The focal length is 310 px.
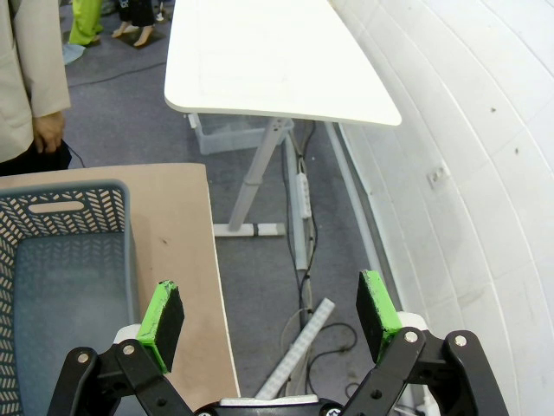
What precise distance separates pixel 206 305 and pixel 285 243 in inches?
43.77

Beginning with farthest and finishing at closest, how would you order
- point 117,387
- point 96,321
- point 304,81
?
point 304,81
point 96,321
point 117,387

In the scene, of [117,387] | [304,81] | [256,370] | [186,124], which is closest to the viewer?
[117,387]

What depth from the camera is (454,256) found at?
1.158 meters

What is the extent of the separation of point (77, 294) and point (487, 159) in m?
1.257

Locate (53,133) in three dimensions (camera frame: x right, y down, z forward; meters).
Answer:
(-0.543, -0.199, 0.612)

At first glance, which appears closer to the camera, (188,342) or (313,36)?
(188,342)

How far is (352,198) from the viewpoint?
5.701 ft

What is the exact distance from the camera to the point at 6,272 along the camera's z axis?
321 millimetres

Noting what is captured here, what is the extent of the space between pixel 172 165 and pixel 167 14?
2429 mm

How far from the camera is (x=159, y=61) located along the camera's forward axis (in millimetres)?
1878

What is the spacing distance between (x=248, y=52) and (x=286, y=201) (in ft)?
3.220

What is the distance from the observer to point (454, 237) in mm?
1154

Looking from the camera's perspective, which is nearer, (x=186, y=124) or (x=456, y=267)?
(x=456, y=267)

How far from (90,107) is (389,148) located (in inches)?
66.63

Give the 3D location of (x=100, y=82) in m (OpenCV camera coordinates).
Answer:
(-1.114, -0.840, 1.653)

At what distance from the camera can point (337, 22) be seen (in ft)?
3.155

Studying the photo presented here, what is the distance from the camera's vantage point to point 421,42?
120.2cm

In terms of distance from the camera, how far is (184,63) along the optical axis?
646 mm

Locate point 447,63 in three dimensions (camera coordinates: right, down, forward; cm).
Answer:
(71.6, -64.0, 108.5)

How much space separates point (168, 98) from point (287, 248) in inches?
41.29

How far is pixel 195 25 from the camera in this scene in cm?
73.9

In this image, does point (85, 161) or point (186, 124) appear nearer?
point (85, 161)
